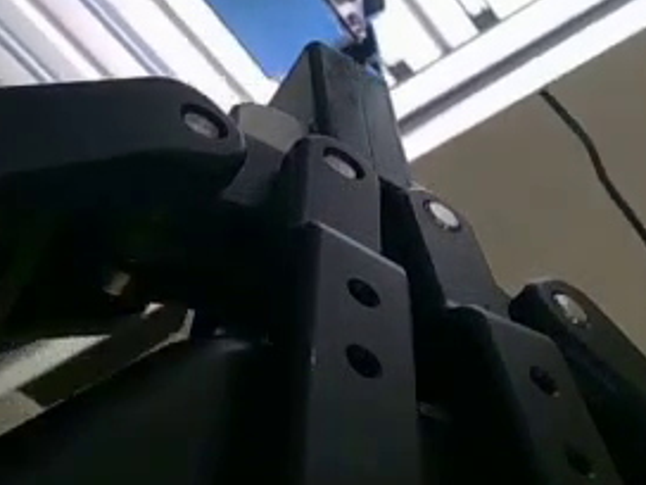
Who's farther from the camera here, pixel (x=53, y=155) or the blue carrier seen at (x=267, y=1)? blue carrier seen at (x=267, y=1)
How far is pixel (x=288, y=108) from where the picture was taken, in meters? 0.149
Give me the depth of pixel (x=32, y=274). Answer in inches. 3.9
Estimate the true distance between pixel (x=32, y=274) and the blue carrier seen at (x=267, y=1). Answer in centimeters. 10.5
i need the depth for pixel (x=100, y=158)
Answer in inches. 3.7
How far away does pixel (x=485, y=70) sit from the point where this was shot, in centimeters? 37.9
